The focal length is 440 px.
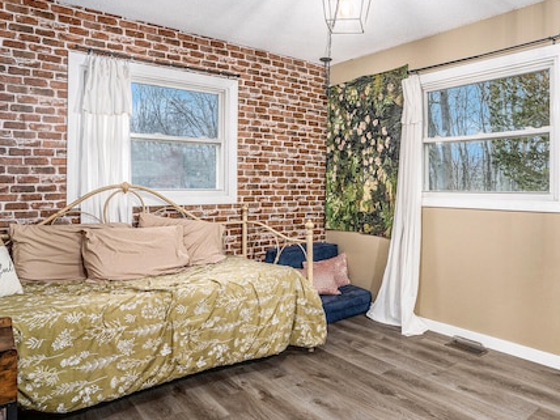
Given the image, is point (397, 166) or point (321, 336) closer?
point (321, 336)

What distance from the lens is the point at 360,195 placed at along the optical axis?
170 inches

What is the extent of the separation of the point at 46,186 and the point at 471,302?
3289mm

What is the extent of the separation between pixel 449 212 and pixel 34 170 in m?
3.13

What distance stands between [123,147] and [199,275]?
120cm

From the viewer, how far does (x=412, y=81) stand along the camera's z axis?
368 centimetres

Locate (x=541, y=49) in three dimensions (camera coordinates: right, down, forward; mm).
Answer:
(1848, -1140, 2849)

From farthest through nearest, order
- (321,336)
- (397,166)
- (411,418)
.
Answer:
1. (397,166)
2. (321,336)
3. (411,418)

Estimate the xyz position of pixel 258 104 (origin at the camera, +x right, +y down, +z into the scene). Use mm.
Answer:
(-197, -1030, 4249)

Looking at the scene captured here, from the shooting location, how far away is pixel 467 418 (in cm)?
229

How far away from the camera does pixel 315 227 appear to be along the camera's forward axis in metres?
4.70

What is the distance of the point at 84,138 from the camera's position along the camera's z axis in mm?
3379

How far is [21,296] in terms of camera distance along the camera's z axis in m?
2.69

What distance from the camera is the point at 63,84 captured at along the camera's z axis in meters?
3.36

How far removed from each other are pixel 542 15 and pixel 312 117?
2.38 m

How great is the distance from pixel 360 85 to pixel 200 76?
1.54 meters

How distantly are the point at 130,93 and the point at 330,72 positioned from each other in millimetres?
2188

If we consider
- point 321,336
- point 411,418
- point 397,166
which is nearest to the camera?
point 411,418

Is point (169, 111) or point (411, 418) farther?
point (169, 111)

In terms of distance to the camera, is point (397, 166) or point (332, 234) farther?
point (332, 234)

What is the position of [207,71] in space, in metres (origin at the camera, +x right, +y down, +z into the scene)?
(-0.63, -1.24, 3.95)

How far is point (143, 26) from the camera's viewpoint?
12.0 ft

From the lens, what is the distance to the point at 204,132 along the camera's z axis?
13.4ft
